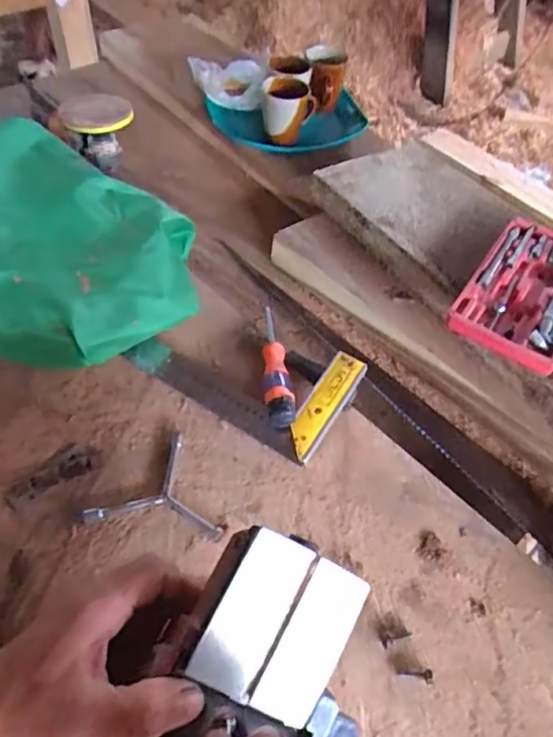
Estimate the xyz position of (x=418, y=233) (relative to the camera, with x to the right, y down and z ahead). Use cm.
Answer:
(18.9, -17.9, 73.6)

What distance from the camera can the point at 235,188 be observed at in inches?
37.47

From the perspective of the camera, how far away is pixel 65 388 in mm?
606

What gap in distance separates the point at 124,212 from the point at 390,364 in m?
0.38

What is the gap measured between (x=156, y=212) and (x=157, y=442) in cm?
27.2

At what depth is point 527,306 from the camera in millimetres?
638

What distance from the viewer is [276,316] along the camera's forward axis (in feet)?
2.53

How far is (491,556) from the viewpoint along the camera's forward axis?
20.65 inches

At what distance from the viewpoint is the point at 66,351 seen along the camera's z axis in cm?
59.9

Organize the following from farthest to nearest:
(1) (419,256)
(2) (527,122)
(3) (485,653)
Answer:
(2) (527,122), (1) (419,256), (3) (485,653)

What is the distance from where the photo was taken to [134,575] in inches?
13.01

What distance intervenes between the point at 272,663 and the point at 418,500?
288 mm

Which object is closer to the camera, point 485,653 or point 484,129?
point 485,653

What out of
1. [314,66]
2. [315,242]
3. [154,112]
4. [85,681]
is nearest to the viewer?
[85,681]

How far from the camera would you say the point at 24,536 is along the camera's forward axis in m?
0.51

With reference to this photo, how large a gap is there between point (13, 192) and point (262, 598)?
1.729 feet

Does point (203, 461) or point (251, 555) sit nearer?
point (251, 555)

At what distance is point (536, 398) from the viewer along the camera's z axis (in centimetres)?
61.9

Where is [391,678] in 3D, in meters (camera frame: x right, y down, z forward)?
(0.095, 0.254, 0.455)

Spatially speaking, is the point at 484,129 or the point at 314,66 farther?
the point at 484,129

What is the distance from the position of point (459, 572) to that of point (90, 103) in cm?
82.3

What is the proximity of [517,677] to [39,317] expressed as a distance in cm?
55.6

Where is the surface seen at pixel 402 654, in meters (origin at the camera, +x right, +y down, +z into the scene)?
(0.106, 0.239, 0.464)
